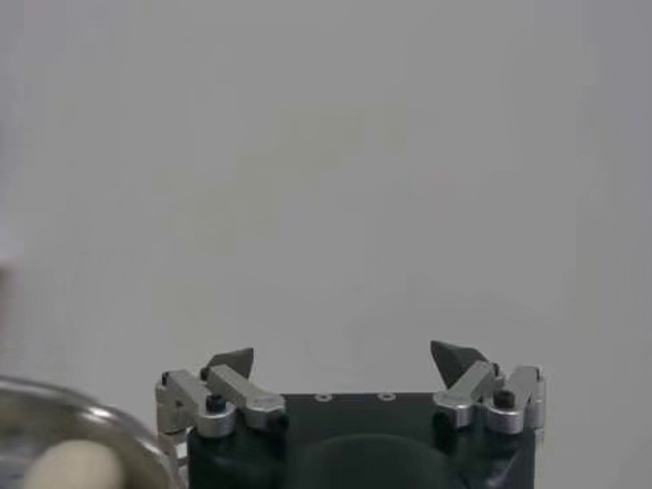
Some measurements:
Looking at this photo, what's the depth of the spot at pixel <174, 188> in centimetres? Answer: Around 73.5 centimeters.
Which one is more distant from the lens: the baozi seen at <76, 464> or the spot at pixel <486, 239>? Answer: The spot at pixel <486, 239>.
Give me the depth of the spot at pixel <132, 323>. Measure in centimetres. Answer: Around 71.0 centimeters.
